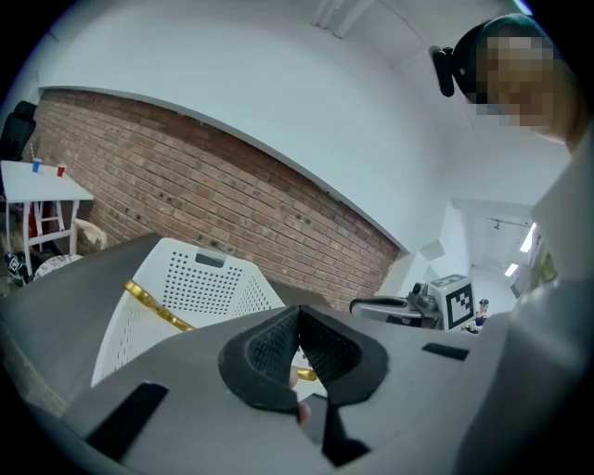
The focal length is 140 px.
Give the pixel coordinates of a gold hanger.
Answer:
(153, 305)

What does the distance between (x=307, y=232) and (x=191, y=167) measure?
0.79 m

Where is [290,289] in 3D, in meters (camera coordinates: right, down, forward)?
(-0.048, 0.343, 0.871)

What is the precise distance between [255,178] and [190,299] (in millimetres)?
663

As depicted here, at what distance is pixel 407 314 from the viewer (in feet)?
0.49

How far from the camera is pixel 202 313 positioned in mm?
342

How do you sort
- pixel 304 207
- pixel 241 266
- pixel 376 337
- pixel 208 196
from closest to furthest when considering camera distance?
pixel 376 337 < pixel 241 266 < pixel 208 196 < pixel 304 207

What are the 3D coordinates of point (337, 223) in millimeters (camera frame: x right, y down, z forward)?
(275, -98, 965)

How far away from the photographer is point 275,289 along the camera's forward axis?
0.77m

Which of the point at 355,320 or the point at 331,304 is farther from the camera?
the point at 331,304

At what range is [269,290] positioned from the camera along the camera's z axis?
0.31 m

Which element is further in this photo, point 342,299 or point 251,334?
point 342,299

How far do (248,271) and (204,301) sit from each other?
0.524 feet

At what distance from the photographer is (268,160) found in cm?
74.1

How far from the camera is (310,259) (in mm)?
948

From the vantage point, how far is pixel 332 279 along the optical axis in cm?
104.6

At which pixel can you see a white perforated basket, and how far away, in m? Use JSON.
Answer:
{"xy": [185, 277], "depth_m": 0.296}

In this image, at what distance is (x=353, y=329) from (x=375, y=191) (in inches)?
39.03

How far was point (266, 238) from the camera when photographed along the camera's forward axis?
826 millimetres
